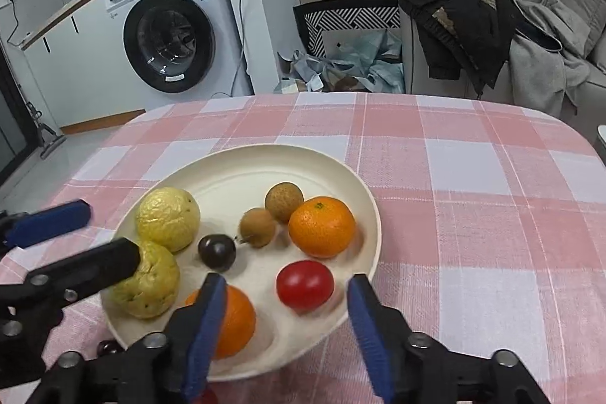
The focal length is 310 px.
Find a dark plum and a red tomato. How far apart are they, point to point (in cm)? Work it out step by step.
Dark plum: at (216, 252), depth ≈ 19.0 cm
Red tomato: at (303, 284), depth ≈ 15.5 cm
Offset across the image ≈ 5.5 cm
Depth offset = 19.0 − 15.5 = 3.5 cm
Distance = √(offset across the image² + depth offset²) = √(5.5² + 3.5²) = 6.5 cm
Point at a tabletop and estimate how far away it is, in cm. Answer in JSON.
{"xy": [497, 211], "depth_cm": 19.2}
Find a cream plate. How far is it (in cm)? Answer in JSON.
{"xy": [366, 206], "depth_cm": 19.1}
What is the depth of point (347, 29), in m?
1.36
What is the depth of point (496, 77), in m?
0.65
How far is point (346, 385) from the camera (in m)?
0.14
